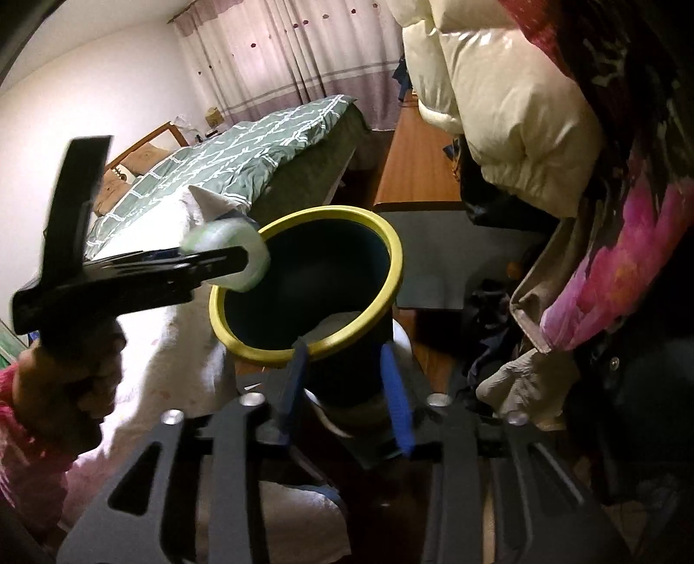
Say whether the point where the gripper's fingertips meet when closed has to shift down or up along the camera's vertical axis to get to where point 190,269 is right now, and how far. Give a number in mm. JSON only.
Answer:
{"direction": "up", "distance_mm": 45}

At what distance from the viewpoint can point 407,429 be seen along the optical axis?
0.07 metres

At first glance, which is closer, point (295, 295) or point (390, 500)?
point (295, 295)

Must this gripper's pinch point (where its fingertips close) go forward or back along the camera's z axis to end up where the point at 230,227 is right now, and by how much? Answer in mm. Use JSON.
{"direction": "forward", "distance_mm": 52}

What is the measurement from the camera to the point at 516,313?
0.23 m

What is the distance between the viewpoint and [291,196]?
1052 millimetres

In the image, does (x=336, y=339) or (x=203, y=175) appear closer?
(x=336, y=339)

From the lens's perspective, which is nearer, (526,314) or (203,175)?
(526,314)

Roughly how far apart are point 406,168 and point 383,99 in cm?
224.5

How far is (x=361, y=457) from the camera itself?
0.64 m

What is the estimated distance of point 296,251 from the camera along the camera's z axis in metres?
0.39

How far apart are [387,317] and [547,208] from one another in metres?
0.18

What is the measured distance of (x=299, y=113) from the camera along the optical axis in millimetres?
1596

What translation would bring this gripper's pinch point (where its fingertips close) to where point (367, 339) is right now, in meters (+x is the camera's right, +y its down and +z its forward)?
(0.020, 0.015, 0.114)

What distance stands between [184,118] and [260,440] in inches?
143.47

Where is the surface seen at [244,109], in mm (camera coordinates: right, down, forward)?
(-1217, -2141, 2580)

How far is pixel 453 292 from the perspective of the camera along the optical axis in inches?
27.66

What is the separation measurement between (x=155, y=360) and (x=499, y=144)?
0.32 m

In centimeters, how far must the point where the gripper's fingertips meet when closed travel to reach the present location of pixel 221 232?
12.7

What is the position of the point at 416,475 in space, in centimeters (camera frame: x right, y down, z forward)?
(21.7, 57.2, 62.7)

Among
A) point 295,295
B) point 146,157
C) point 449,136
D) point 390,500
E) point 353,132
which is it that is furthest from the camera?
point 146,157

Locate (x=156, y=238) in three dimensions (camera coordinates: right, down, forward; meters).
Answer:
(-0.319, -0.078, 0.367)

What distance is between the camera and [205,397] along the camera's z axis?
220 mm

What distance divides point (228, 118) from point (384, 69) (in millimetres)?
1995

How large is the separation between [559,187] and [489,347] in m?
0.47

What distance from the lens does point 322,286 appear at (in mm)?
440

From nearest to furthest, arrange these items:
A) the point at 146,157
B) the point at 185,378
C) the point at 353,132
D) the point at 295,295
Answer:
the point at 185,378
the point at 295,295
the point at 353,132
the point at 146,157
